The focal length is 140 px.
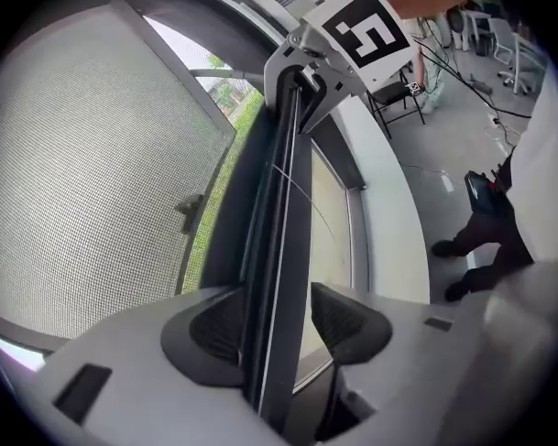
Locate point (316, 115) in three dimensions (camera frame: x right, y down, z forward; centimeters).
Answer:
(5.1, -14.5, 15.5)

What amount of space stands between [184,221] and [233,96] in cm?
47.8

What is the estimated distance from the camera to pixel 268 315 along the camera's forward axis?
0.411 ft

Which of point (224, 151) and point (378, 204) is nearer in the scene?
point (224, 151)

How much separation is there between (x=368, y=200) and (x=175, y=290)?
980mm

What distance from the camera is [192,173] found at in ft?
1.24

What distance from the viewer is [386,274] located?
0.56 meters

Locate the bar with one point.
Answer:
(280,205)

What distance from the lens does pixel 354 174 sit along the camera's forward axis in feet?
2.30

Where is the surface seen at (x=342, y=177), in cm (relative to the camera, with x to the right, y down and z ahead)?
(36.6, -26.4, 73.4)

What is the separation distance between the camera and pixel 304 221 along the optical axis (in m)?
0.21

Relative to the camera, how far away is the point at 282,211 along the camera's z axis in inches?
6.39

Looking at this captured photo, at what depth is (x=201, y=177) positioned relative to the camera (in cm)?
40.2

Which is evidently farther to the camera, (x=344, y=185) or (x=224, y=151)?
(x=344, y=185)

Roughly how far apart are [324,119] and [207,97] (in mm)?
454

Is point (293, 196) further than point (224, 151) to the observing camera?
No

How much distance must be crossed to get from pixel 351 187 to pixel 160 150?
3.070ft

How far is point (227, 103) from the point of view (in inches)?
15.94
